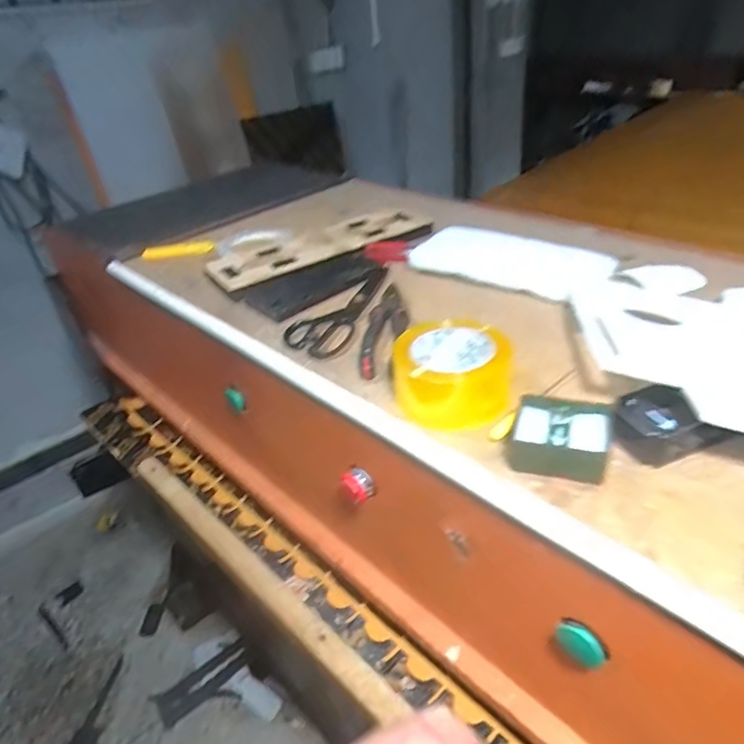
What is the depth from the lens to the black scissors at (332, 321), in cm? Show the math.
Edges: (284, 341), (388, 271)
True size across the line of sight ≈ 16.5 cm
Size in pixels = √((388 − 284)² + (341 − 271)²) = 125 px
Focal length ≈ 550 px
Distance = focal length × true size ÷ size in pixels = 550 × 16.5 ÷ 125 = 72.6 cm
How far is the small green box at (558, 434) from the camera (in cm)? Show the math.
Edges: (510, 431), (609, 447)
True size across the line of sight ≈ 8.6 cm
Size in pixels = √((609 − 510)² + (447 − 431)²) = 100 px
Distance = focal length × true size ÷ size in pixels = 550 × 8.6 ÷ 100 = 47.3 cm
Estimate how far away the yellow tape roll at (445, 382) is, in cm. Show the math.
Edges: (391, 375), (512, 375)
True size across the line of sight ≈ 12.1 cm
Size in pixels = 512 − 391 = 121 px
Distance = focal length × true size ÷ size in pixels = 550 × 12.1 ÷ 121 = 55.0 cm
